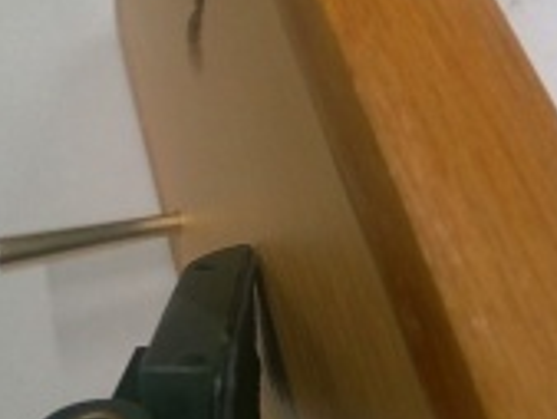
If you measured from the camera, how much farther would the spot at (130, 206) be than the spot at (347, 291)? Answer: 4.8 inches
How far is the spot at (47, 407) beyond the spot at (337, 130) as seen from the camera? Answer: 3.8 inches
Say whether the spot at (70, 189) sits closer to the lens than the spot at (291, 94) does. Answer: nope
